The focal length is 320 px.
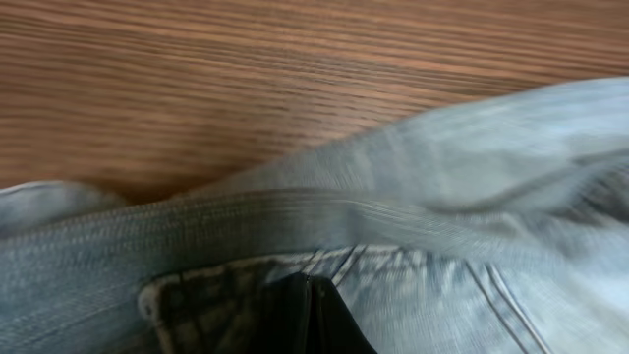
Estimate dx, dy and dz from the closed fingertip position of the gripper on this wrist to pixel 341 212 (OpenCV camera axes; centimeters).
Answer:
(1.2, -1.8, 4.8)

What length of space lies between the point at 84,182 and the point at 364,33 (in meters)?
0.140

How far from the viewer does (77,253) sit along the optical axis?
0.418ft

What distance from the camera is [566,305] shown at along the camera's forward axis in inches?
6.14

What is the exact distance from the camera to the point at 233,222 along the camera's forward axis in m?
0.137

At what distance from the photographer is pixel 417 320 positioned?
0.481 feet

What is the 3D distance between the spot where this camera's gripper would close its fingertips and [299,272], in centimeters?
4.7

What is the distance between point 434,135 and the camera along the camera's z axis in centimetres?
15.2

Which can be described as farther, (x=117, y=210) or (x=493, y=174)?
(x=493, y=174)

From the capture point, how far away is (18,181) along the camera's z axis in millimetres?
129

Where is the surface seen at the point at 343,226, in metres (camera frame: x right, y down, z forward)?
(0.012, 0.022, 0.143)

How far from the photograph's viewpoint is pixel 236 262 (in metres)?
0.139

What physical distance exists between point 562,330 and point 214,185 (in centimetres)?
18.1

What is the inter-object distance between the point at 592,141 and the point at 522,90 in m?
0.044

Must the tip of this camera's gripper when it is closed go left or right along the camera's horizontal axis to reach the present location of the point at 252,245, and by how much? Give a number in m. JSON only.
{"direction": "left", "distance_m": 0.027}

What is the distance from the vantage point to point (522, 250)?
15.2 centimetres

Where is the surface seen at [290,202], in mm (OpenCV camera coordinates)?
(-11, 11, 140)

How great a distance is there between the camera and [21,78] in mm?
132

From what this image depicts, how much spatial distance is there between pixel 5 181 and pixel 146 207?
2.26 inches

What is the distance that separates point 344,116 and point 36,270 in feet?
0.463

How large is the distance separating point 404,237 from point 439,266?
22 millimetres

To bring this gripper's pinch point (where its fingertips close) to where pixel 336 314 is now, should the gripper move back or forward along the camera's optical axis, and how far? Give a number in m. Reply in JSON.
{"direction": "back", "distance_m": 0.026}

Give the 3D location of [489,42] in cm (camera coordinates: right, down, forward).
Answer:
(8.7, -6.8, 15.9)

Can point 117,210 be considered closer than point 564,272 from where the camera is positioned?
Yes

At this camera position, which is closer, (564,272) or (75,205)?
(75,205)
